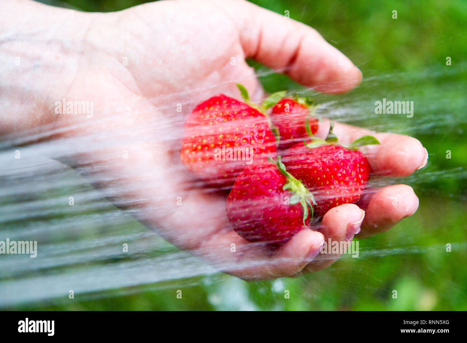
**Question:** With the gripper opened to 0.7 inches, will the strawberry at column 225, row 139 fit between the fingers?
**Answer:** No

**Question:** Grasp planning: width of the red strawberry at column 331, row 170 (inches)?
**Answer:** Approximately 1.4 inches

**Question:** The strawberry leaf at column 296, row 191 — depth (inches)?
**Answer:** Approximately 8.9 inches

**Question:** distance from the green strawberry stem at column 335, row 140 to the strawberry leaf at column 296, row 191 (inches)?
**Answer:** Approximately 1.3 inches

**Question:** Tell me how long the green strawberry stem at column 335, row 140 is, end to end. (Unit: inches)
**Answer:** Approximately 1.2 inches

